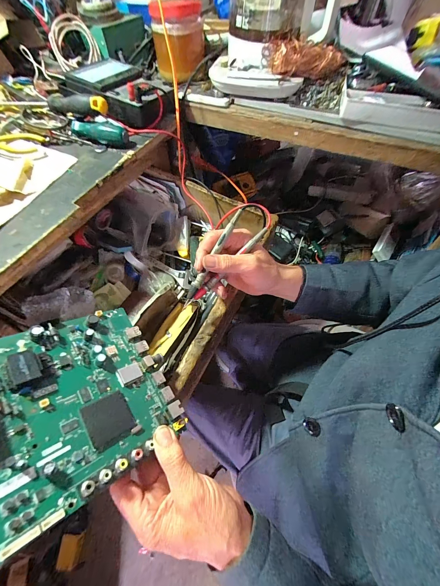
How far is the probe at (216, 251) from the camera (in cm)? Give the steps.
Endpoints: (187, 300), (267, 227)
Real size: about 14.2 cm
Size in pixels = sqrt((267 - 187)^2 + (300 - 227)^2) = 108 px
Focal length: about 260 px
Depth = focal length * real size / size in pixels = 260 * 14.2 / 108 = 34.2 cm
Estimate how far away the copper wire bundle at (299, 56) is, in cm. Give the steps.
Endpoints: (261, 53), (345, 63)
Real size: about 14.6 cm
Size in pixels = sqrt((345 - 261)^2 + (63 - 53)^2) = 85 px
Depth = focal length * real size / size in pixels = 260 * 14.6 / 85 = 44.7 cm
